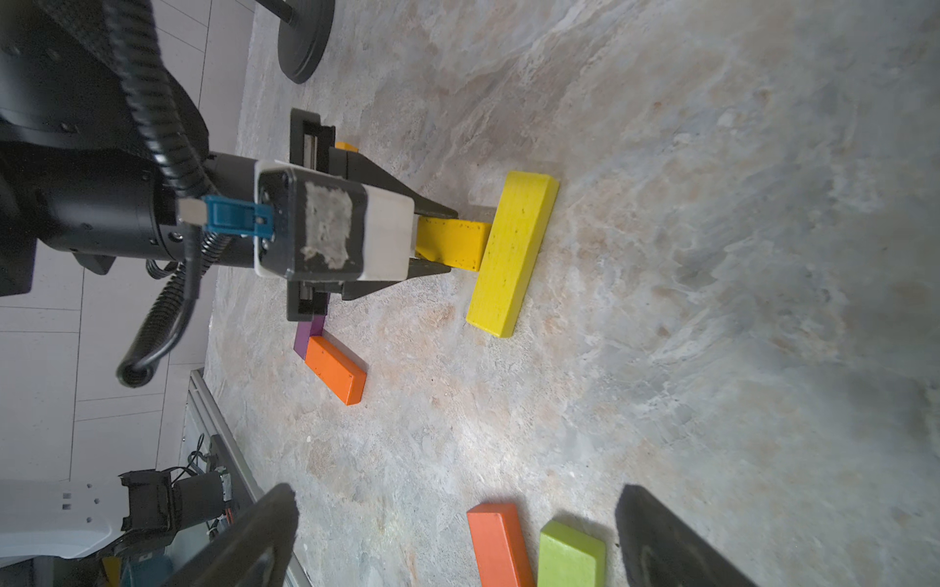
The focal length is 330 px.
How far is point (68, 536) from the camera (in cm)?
36.8
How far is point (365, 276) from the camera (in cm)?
13.0
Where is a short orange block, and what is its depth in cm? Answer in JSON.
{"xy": [340, 373], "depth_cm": 31.0}
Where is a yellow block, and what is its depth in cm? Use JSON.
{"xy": [530, 190], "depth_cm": 19.1}
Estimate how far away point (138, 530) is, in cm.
41.9
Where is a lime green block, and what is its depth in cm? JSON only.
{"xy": [573, 555], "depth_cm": 16.7}
